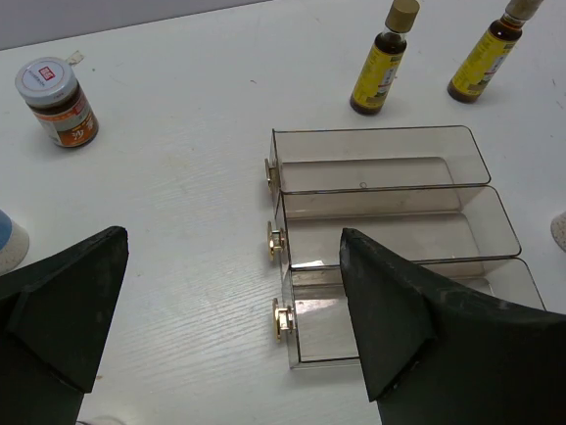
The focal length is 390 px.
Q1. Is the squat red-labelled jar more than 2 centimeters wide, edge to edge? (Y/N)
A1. Y

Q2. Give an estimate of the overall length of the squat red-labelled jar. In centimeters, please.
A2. 10.6 centimeters

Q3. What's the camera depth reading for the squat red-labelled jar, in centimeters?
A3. 41.2 centimeters

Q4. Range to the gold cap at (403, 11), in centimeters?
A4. 39.3 centimeters

